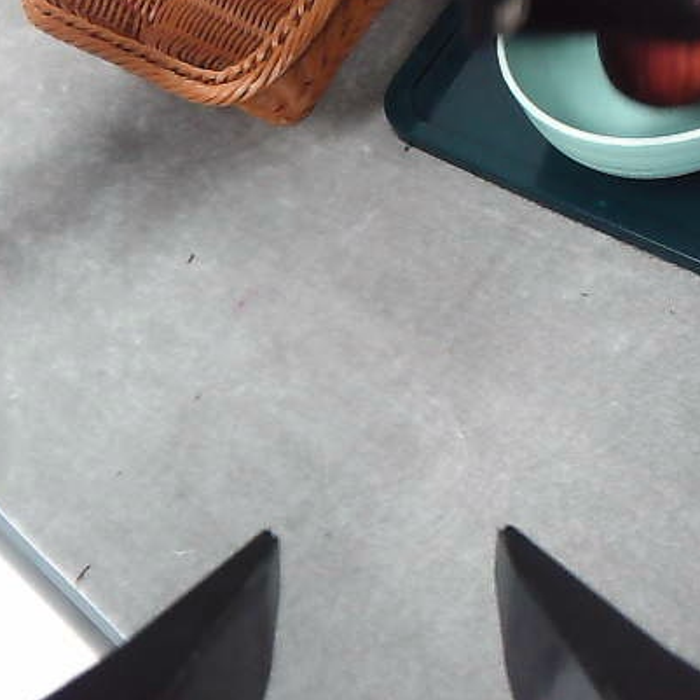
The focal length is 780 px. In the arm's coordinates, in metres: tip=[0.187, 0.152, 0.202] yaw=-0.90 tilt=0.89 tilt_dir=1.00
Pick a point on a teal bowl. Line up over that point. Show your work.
Teal bowl: pixel (535, 67)
Going straight down, the gripper lands at: (571, 668)
Error right in the image ≈ 0.015 m (measured in the arm's xy plane; from this camera angle, the point appears left of the landing spot)
Error up in the image ≈ 0.225 m
Image right, in the arm's axes = (cos(yaw), sin(yaw)) = (cos(-0.90), sin(-0.90)) = (0.622, -0.783)
Image up, in the arm's axes = (-sin(yaw), cos(yaw)) = (0.783, 0.622)
Move = error right · image right + error up · image up = 0.015 · (0.622, -0.783) + 0.225 · (0.783, 0.622) = (0.186, 0.128) m
New position = tip + move = (0.187, 0.152) + (0.186, 0.128) = (0.373, 0.280) m
Length of the move = √(0.186² + 0.128²) = 0.226 m
Lined up before moving (within 0.02 m)? 0.226 ≥ 0.02, so no
